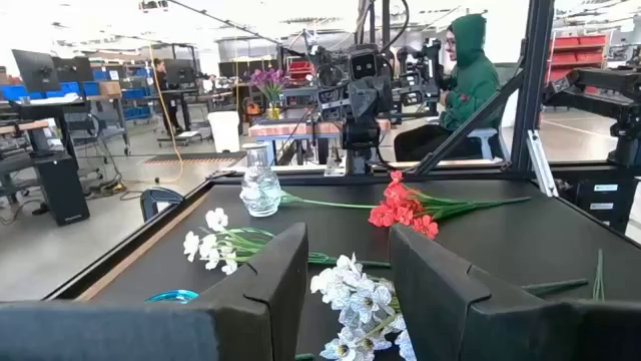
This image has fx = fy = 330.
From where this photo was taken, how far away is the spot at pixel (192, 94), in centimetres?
496.1 centimetres

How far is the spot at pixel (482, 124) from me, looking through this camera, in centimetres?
74.9 centimetres

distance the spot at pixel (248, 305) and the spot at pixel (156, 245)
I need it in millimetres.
565 millimetres

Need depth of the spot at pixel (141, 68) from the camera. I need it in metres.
4.927 metres

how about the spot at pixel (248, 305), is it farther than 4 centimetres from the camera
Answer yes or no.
yes

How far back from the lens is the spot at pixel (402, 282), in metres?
0.092 metres

